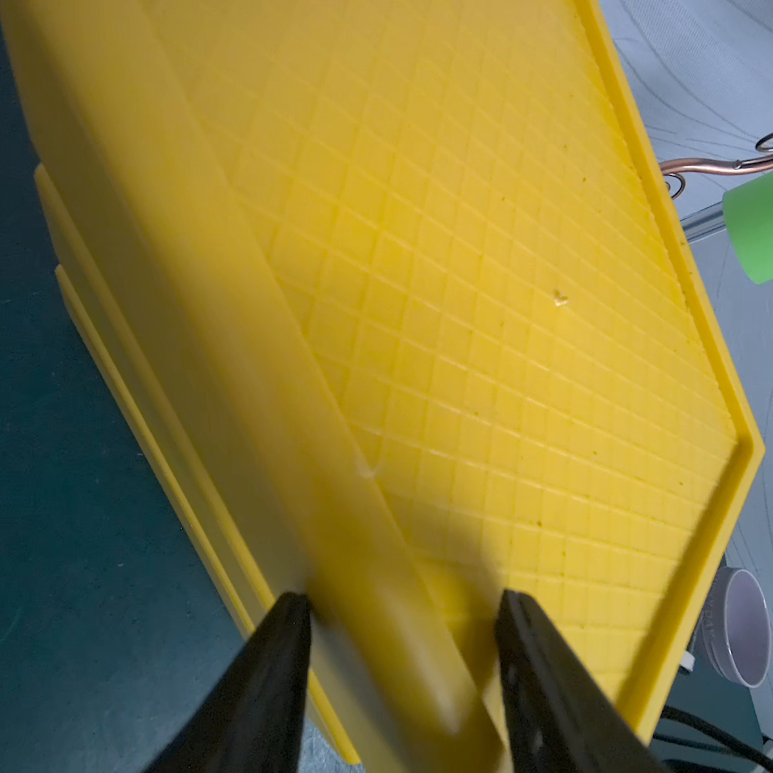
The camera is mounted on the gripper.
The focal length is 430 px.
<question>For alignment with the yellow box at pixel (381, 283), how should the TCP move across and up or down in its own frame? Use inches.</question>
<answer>0.2 in to the left and 2.5 in up</answer>
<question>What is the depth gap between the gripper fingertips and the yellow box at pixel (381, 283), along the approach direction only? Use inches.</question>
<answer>1.1 in</answer>
